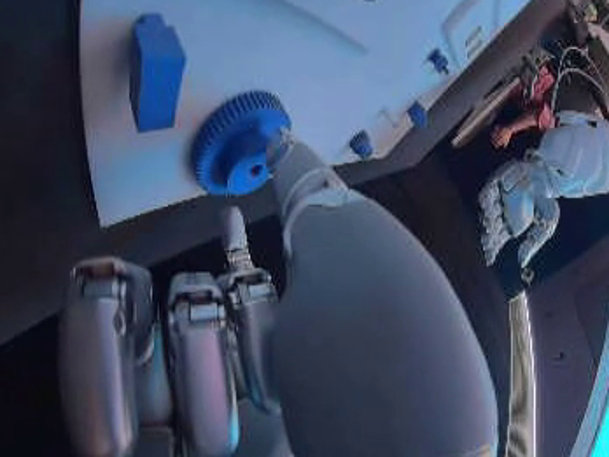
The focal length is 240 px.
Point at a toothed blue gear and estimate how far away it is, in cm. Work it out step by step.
Position in the image: (230, 149)
Edges: (215, 193), (260, 91)
Apparent span = sqrt((260 - 215)^2 + (193 - 91)^2) = 111 px
Actual span: about 5.4 cm
Depth = focal length * actual span / apparent span = 240 * 5.4 / 111 = 11.7 cm
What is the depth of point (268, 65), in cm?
10.0
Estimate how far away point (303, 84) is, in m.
0.127
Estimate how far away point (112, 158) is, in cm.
8.3
